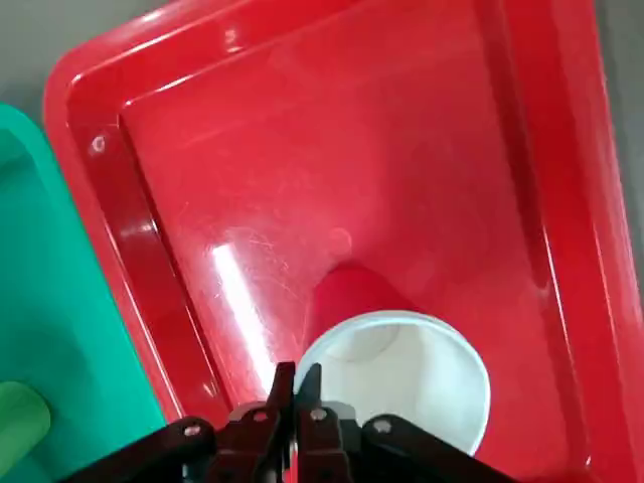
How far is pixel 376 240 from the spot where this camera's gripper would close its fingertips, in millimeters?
91

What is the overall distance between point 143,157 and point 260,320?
0.120m

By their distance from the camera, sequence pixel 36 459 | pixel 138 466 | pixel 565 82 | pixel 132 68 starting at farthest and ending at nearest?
1. pixel 36 459
2. pixel 132 68
3. pixel 565 82
4. pixel 138 466

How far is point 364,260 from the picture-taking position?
0.723 ft

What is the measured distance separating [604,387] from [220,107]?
25.2 cm

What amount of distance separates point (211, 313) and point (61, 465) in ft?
0.639

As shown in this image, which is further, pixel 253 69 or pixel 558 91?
pixel 253 69

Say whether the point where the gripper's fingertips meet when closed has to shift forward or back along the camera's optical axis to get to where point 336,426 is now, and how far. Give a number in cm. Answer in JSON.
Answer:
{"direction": "back", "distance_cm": 5.3}

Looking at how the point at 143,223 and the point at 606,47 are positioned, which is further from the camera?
the point at 143,223

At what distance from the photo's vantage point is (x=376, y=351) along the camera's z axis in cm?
20.1

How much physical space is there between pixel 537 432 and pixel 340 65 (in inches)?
9.18

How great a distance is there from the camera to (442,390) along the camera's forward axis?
15.8cm

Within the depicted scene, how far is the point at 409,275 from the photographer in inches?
8.57

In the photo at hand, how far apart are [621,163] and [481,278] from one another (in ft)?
0.281

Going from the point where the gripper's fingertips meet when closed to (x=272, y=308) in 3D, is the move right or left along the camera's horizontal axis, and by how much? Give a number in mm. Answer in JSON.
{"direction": "left", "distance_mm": 23}

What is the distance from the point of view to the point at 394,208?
0.211 m

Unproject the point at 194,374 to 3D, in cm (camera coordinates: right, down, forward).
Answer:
(-8.1, 8.3, 24.3)

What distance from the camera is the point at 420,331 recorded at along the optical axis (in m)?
0.183

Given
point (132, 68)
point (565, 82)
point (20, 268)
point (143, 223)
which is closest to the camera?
point (565, 82)

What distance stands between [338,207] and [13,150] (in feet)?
0.670

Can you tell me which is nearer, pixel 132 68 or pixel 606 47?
pixel 606 47

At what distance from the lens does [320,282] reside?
227 millimetres

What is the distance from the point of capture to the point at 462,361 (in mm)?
143

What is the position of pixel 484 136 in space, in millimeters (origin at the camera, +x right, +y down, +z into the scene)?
(81, -54, 194)

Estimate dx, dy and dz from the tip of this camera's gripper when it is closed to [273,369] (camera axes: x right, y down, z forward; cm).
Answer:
(-2.3, 2.6, 9.2)

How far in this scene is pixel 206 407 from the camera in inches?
9.71

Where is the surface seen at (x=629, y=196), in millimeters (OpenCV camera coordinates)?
(150, -23, 190)
